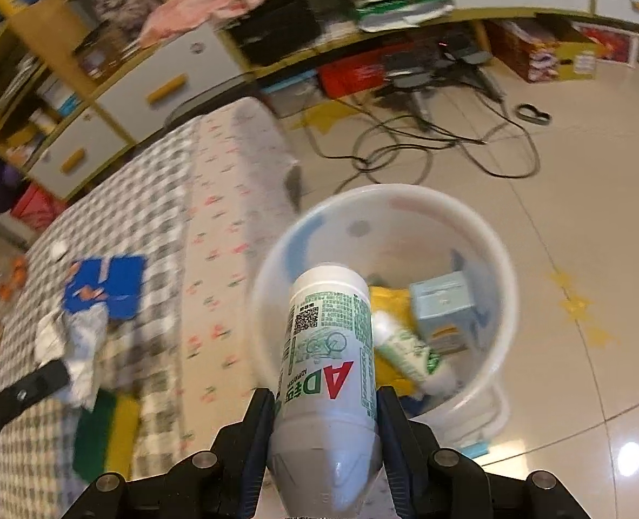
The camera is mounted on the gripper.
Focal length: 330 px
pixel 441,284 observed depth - 0.259 meters
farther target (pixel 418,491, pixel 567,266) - pixel 567,266
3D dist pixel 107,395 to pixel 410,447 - 0.243 meters
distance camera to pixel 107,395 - 0.211 meters
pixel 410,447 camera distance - 0.076 meters
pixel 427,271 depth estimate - 0.322 meters
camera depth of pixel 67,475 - 0.221 meters
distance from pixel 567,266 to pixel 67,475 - 0.763 meters
